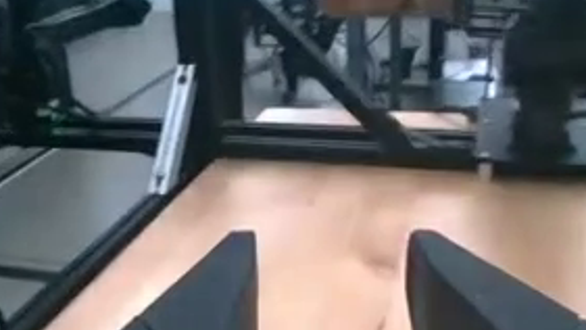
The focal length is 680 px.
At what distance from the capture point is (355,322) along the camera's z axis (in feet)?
1.801

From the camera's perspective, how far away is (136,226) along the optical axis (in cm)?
71.3

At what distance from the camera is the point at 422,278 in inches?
3.77

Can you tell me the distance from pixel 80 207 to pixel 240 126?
22.4 cm

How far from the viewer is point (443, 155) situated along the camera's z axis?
80.0cm

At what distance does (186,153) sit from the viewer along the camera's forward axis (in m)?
0.831

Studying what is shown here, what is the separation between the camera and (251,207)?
0.753 m

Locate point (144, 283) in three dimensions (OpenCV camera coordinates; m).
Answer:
(-0.136, 0.108, 0.616)

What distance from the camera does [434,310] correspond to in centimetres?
9.1

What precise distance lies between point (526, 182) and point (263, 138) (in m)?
0.320

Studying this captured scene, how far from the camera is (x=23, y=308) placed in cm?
57.1

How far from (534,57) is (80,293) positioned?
1.569 feet

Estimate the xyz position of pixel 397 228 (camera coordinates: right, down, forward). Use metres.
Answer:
(0.105, 0.064, 0.697)

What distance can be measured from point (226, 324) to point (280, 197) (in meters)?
0.707

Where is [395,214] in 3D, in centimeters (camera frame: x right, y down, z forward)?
(10.7, 5.2, 72.8)

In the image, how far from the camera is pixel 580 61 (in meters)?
0.655
